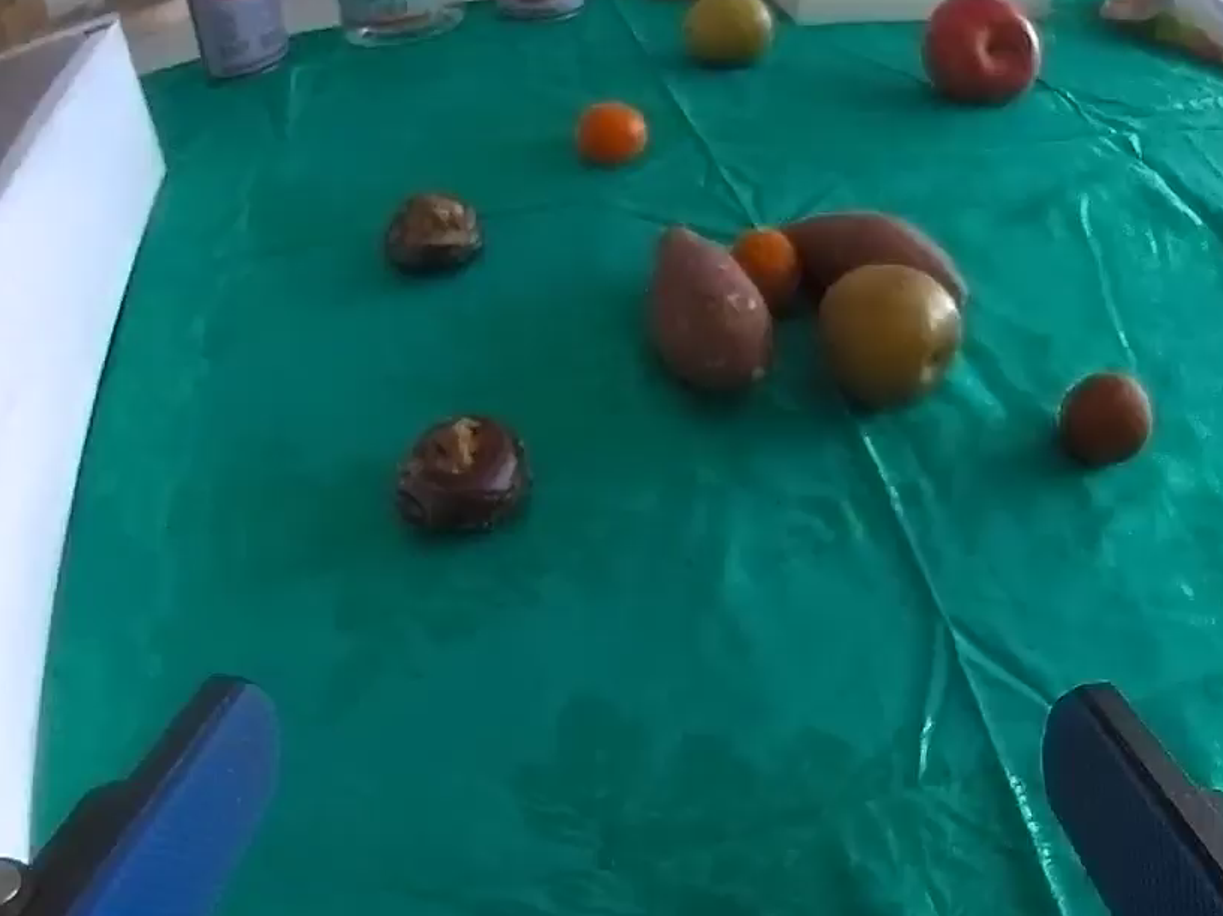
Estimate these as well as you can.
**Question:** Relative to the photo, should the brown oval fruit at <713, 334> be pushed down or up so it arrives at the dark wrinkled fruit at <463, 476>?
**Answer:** down

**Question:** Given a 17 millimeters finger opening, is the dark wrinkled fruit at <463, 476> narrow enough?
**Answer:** no

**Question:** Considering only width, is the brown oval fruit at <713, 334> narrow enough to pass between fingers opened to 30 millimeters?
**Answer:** no

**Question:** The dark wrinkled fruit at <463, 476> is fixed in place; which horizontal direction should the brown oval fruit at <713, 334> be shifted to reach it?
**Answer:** left

